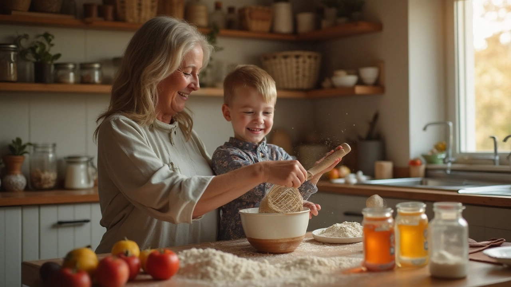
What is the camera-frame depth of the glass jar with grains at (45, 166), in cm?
323.6
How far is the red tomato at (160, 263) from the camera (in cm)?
119.5
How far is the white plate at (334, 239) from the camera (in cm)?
161.2
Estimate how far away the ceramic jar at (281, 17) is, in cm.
395.7
